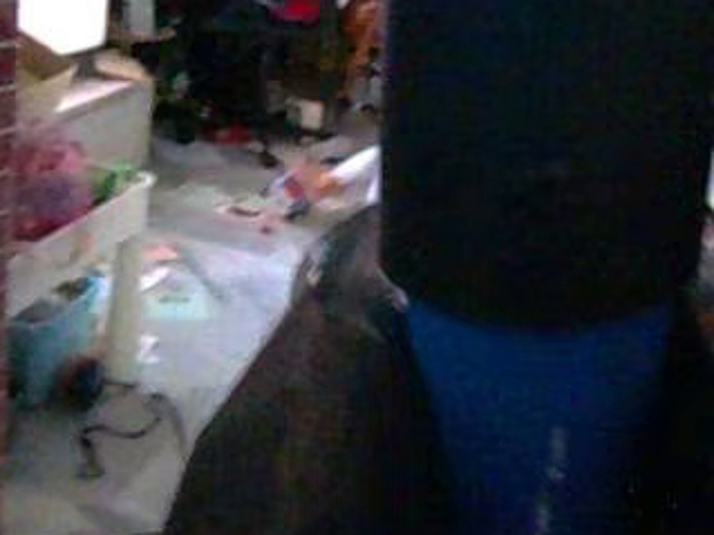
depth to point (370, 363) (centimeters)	6
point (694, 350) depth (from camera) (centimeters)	7
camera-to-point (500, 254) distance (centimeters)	6
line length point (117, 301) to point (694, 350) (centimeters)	157
